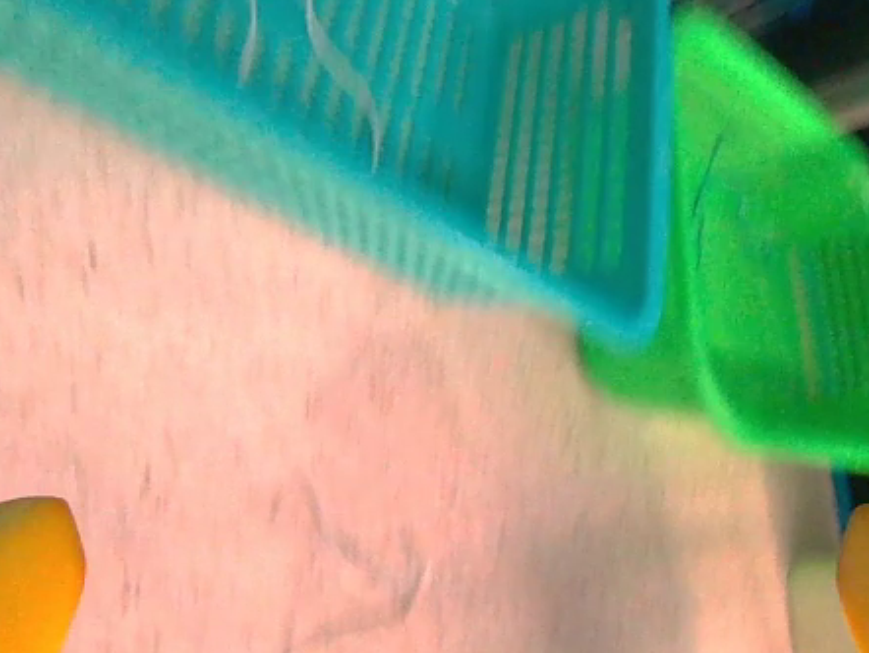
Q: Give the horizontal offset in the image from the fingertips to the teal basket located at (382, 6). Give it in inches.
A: 1.7 left
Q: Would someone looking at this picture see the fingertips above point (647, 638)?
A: yes
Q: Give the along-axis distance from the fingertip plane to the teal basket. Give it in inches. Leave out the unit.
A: 14.1
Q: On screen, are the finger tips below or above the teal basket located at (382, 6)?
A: below
